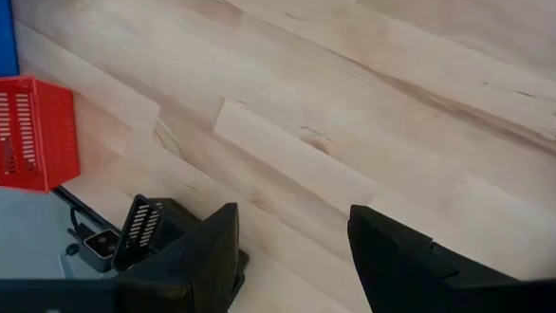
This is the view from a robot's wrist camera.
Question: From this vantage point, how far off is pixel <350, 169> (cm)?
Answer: 32.2 cm

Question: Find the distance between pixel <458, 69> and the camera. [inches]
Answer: 11.1 in

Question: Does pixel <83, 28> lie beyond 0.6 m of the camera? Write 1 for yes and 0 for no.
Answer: 0

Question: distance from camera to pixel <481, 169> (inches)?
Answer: 11.2 in

